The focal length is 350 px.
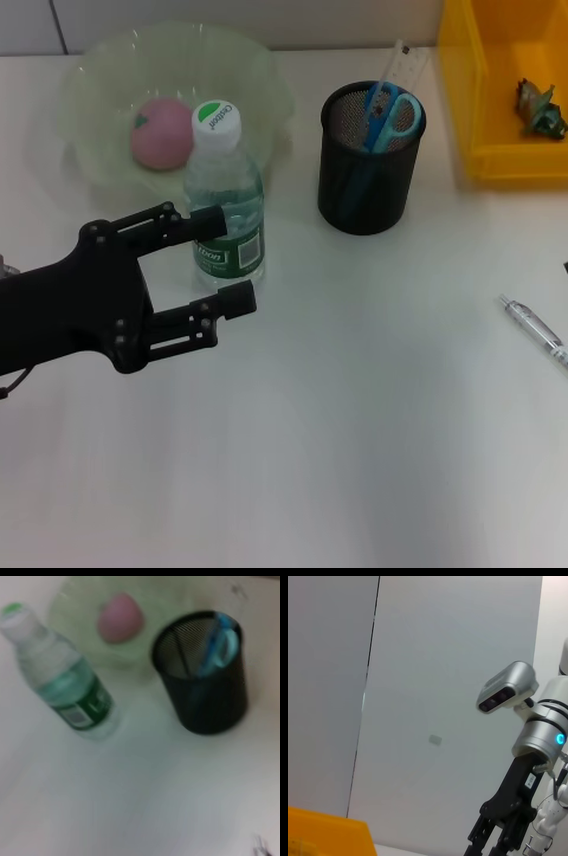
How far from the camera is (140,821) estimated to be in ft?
1.15

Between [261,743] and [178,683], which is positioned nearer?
[178,683]

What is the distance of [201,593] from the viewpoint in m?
0.48

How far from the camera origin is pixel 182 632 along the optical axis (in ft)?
1.14

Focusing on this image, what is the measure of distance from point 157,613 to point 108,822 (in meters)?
0.29

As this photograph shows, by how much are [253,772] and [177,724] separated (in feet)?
0.32

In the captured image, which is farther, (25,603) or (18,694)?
(25,603)

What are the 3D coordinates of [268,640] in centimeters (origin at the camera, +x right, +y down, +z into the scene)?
(15.3, -9.0, 41.6)

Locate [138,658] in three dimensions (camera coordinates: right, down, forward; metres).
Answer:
(-0.002, -0.075, 0.453)

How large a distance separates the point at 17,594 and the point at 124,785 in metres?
0.44

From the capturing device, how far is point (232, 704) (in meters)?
0.35

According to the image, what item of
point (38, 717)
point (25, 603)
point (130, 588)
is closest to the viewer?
point (38, 717)

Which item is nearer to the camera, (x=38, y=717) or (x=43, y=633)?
(x=43, y=633)

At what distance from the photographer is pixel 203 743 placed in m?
0.37

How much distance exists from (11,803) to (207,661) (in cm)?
26.8

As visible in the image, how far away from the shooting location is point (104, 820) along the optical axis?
0.36m

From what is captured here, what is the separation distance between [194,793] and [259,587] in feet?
0.98

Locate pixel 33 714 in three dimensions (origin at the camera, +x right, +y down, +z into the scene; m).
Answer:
(-0.139, -0.002, 0.471)

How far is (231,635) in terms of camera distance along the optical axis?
30.6 centimetres

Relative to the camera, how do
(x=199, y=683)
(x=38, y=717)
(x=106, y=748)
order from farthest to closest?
(x=38, y=717), (x=106, y=748), (x=199, y=683)

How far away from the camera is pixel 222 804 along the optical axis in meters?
0.33

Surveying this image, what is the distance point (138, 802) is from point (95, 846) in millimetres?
58

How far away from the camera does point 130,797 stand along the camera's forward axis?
366 mm
